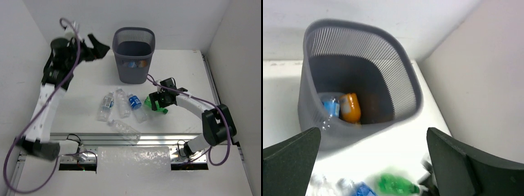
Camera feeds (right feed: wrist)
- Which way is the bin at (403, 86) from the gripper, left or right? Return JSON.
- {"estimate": "right"}
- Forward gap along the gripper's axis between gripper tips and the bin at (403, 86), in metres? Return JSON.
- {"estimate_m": 0.256}
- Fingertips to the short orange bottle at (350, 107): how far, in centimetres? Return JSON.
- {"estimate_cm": 44.9}
